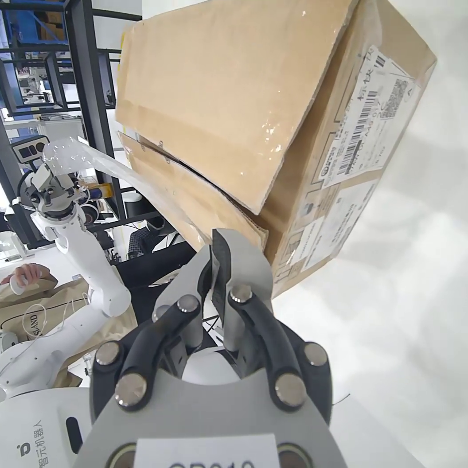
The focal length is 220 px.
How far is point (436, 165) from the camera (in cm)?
19.1
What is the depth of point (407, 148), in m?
0.206
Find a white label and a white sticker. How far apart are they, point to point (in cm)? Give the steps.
White label: pixel (242, 450), depth ≈ 4.6 cm
White sticker: pixel (310, 231), depth ≈ 19.0 cm
Difference across the image ≈ 9.0 cm
Depth difference = 19.0 - 4.6 = 14.4 cm
Total distance = √(difference across the image² + depth difference²) = √(9.0² + 14.4²) = 17.0 cm
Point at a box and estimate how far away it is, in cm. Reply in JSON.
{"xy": [293, 112], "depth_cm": 11.0}
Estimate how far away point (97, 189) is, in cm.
94.3
